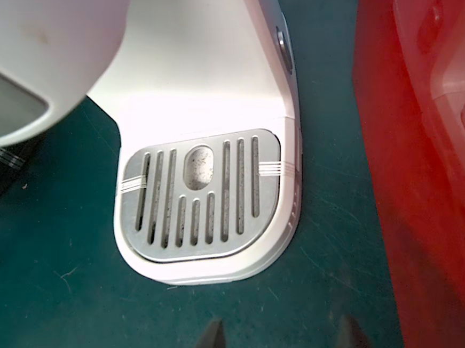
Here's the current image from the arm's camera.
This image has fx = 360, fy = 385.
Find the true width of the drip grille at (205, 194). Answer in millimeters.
72 mm

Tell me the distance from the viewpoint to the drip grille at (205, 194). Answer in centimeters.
21.7 cm

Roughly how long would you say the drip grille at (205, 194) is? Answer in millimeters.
105 mm

